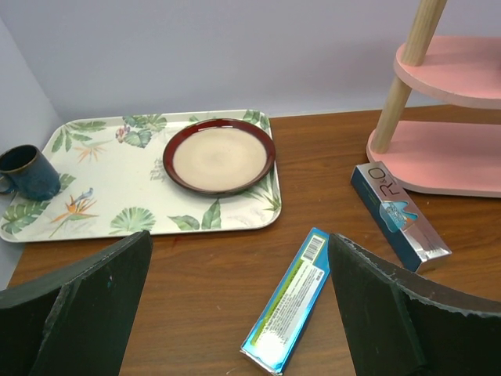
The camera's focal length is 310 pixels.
(1) Give the lateral move that would center the gripper on the teal-blue carton at 290,309.
Solution: right 4.9 centimetres
(2) how far ahead along the gripper direction is the teal-blue carton at 290,309
Solution: 5.2 centimetres
